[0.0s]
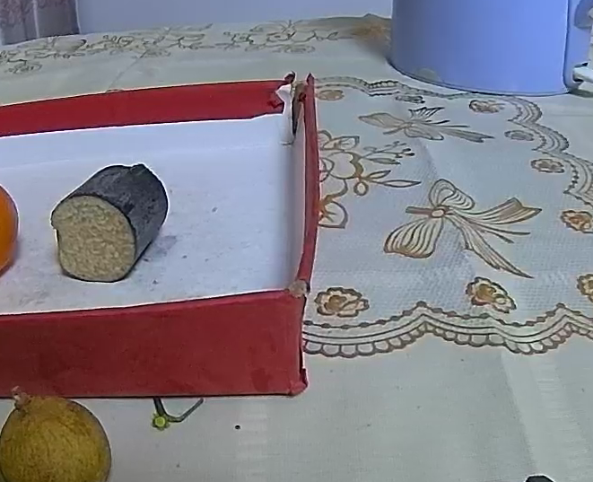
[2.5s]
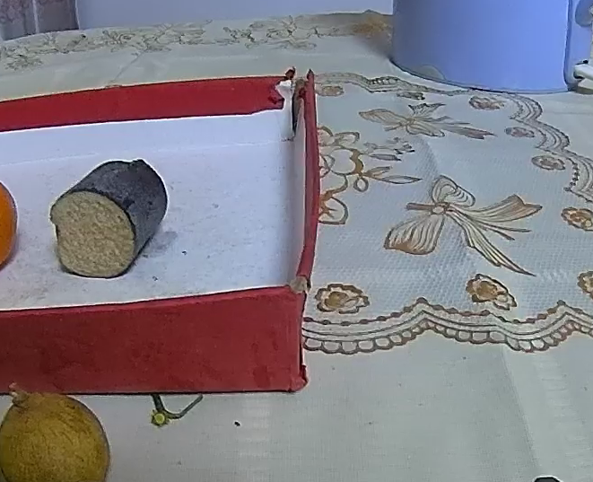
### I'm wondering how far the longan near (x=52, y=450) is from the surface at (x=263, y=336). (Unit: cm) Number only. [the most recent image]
6.2

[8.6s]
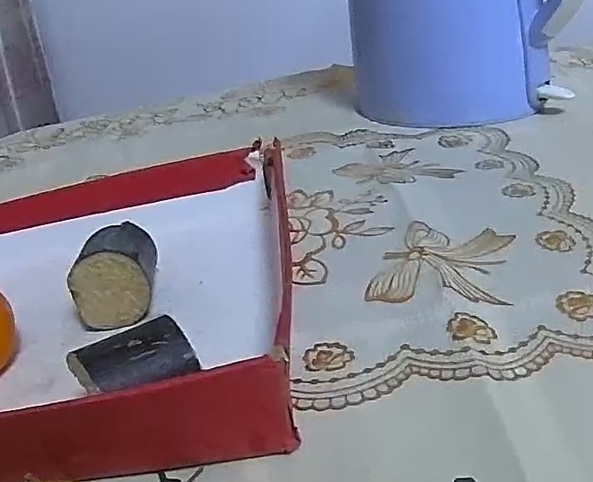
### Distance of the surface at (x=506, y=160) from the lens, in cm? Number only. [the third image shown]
38.2

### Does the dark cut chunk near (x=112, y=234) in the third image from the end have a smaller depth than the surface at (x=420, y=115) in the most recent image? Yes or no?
Yes

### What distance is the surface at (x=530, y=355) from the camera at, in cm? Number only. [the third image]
21.5

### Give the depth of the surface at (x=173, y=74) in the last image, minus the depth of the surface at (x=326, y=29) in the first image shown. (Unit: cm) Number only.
65.2

